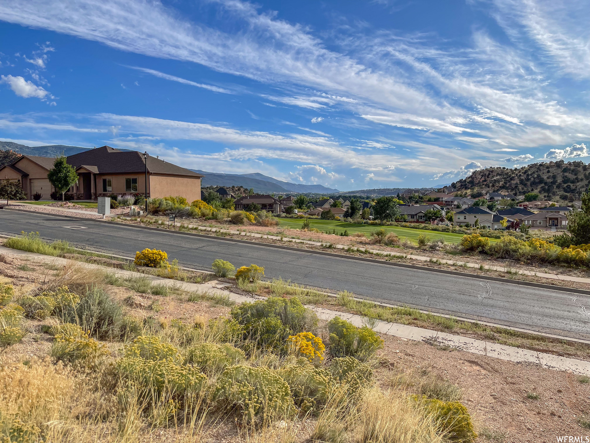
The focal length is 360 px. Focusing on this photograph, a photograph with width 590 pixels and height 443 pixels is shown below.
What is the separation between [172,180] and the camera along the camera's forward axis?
40.5 m

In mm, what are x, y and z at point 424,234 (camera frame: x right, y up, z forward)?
(12323, -1217, 33812)

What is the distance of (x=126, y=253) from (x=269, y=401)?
1321 centimetres

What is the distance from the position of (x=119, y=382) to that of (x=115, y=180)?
3978cm

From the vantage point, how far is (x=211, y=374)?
439cm

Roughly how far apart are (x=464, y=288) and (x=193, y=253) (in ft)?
36.8

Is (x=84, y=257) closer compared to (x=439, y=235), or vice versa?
(x=84, y=257)

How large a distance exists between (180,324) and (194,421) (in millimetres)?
3008

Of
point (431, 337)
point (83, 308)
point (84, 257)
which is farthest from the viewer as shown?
point (84, 257)

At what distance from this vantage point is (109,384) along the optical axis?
12.5 feet

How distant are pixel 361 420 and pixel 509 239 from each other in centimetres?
1933

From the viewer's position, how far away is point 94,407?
3.41 metres

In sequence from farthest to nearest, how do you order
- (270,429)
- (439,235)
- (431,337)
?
(439,235), (431,337), (270,429)

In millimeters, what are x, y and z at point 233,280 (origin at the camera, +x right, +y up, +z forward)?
(-2021, -1918, 11648)

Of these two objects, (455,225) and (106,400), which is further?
(455,225)

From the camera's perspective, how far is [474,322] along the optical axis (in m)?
8.82

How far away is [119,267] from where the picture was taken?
12117 millimetres

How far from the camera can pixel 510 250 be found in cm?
1875

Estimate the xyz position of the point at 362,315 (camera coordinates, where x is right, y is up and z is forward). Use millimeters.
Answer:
(1646, -2275, 8641)

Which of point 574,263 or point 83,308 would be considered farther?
point 574,263

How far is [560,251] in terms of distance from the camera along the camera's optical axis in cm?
1769

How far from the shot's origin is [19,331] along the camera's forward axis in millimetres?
4520

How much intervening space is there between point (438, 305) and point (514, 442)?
649 cm
